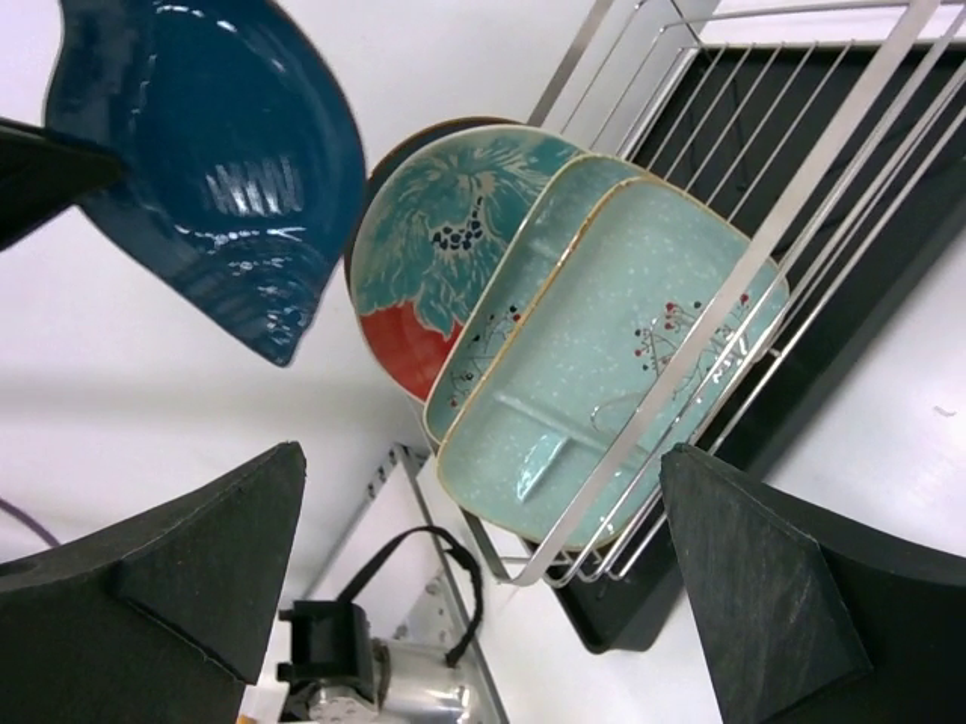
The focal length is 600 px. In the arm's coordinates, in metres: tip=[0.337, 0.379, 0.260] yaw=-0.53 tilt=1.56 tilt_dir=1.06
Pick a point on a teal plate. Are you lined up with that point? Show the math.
Teal plate: at (571, 195)
Going straight down, the gripper lands at: (894, 621)
Offset right in the picture ≈ -0.031 m
Offset up in the picture ≈ 0.230 m
Picture right, in the arm's axes = (cos(yaw), sin(yaw)) = (cos(-0.53), sin(-0.53)) = (0.863, -0.506)
Picture up, in the arm's axes = (-sin(yaw), cos(yaw)) = (0.506, 0.863)
Move = offset right · picture right + offset up · picture up = -0.031 · (0.863, -0.506) + 0.230 · (0.506, 0.863) = (0.090, 0.214) m
Goal = tip + move = (0.337, 0.379) + (0.090, 0.214) = (0.427, 0.593) m
Distance to move = √(0.090² + 0.214²) = 0.232 m
Lined up (within 0.02 m)? 0.232 ≥ 0.02, so no
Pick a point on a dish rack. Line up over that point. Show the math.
Dish rack: at (548, 561)
Going straight down, the gripper lands at: (894, 621)
Offset right in the picture ≈ -0.124 m
Offset up in the picture ≈ 0.046 m
Picture right, in the arm's axes = (cos(yaw), sin(yaw)) = (cos(-0.53), sin(-0.53)) = (0.863, -0.506)
Picture up, in the arm's axes = (-sin(yaw), cos(yaw)) = (0.506, 0.863)
Move = offset right · picture right + offset up · picture up = -0.124 · (0.863, -0.506) + 0.046 · (0.506, 0.863) = (-0.084, 0.102) m
Goal = tip + move = (0.337, 0.379) + (-0.084, 0.102) = (0.253, 0.481) m
Distance to move = √((-0.084)² + 0.102²) = 0.132 m
Lined up already (within 0.02 m)? 0.132 ≥ 0.02, so no
